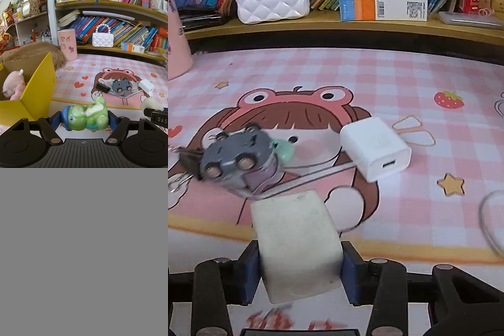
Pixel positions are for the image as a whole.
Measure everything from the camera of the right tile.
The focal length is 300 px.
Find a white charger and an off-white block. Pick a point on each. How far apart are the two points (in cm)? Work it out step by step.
White charger: at (375, 148), depth ≈ 23.6 cm
Off-white block: at (295, 242), depth ≈ 12.8 cm
Gap across the image ≈ 8.2 cm
Depth gap = 23.6 - 12.8 = 10.8 cm
Total distance = √(gap across the image² + depth gap²) = √(8.2² + 10.8²) = 13.6 cm
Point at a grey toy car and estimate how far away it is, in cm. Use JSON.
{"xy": [238, 159], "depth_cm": 22.1}
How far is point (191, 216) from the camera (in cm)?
24.4
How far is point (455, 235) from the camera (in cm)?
19.7
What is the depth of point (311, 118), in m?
0.319
